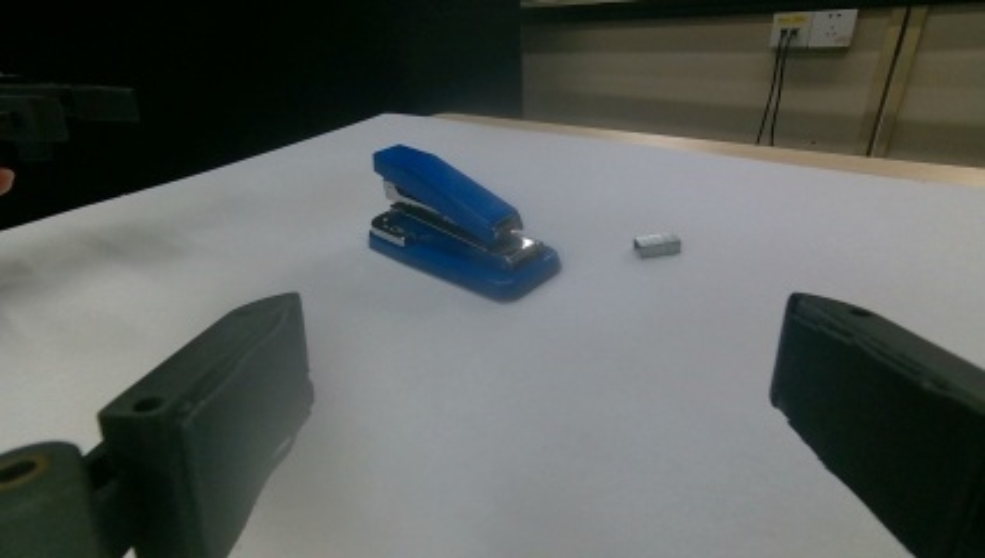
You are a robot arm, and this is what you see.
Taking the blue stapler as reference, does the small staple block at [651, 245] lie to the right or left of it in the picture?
right
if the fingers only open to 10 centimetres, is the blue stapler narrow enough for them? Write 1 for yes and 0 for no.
1
